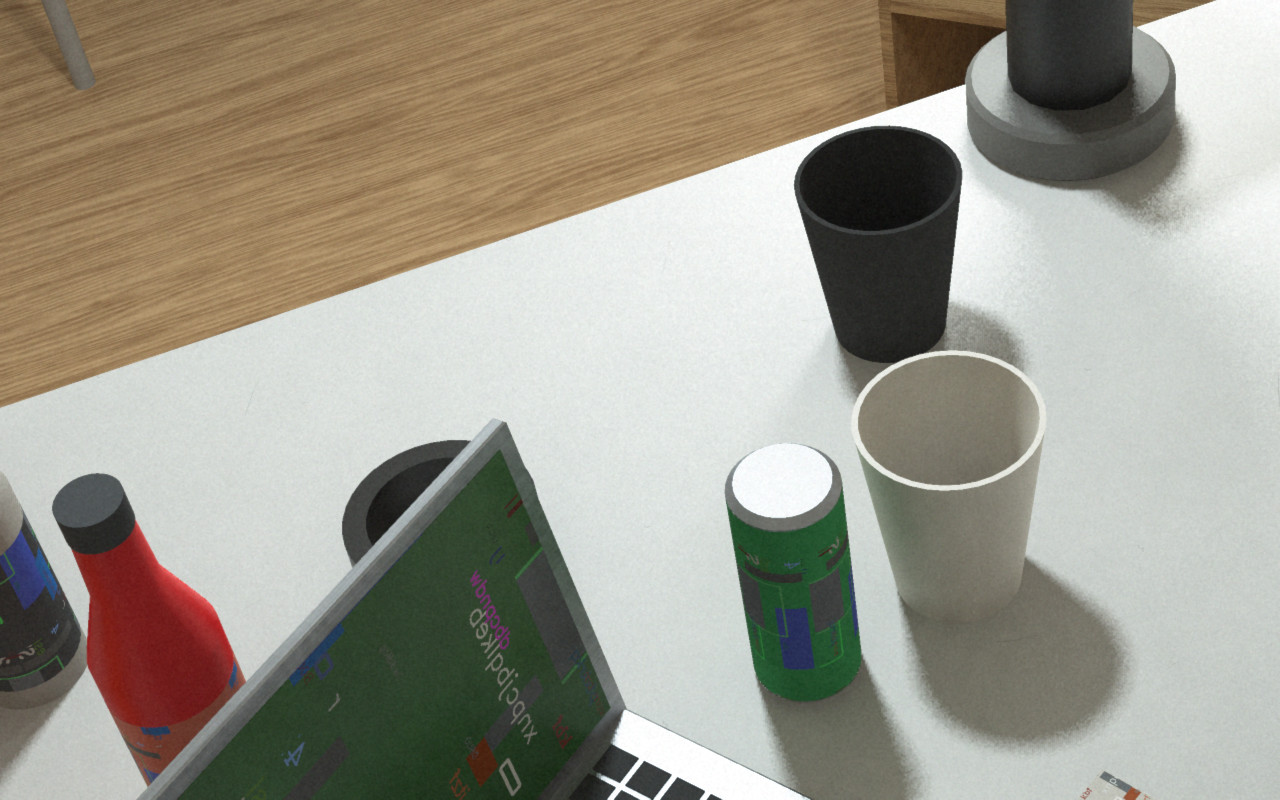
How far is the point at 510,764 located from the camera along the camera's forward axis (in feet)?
3.411

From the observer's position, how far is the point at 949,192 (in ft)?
4.007

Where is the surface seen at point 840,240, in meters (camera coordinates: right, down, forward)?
(0.104, -0.083, 1.185)

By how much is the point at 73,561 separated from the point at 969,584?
48.6cm

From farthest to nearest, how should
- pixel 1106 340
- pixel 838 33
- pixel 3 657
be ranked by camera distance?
pixel 838 33
pixel 1106 340
pixel 3 657

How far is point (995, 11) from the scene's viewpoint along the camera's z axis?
230.2cm

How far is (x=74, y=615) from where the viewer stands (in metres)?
1.177

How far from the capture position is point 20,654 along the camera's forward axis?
1141mm

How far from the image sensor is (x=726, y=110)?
2.767 meters

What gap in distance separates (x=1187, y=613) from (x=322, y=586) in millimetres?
442

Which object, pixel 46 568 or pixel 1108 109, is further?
pixel 1108 109

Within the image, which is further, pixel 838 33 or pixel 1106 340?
pixel 838 33

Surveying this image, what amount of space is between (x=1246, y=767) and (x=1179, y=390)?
9.54 inches

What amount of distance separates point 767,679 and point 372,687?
0.226m

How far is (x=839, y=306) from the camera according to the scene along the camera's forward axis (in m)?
1.237

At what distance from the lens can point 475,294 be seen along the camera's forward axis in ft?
4.412

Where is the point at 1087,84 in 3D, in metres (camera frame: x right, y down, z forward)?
(0.258, -0.182, 1.319)
